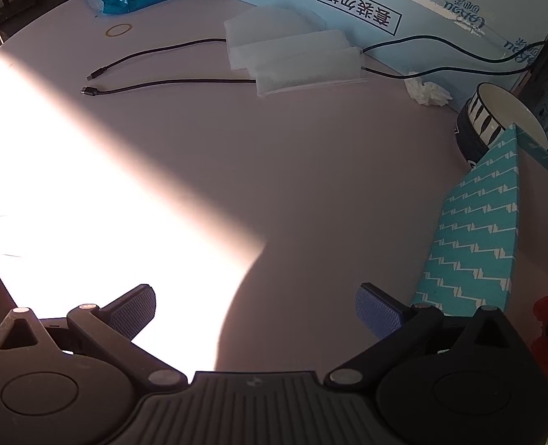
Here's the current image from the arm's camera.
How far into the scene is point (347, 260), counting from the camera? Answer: about 24 cm
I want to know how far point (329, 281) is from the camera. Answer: about 23 cm
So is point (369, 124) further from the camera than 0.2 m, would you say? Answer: yes
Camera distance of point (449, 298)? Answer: about 17 cm
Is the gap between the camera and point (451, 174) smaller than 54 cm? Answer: yes
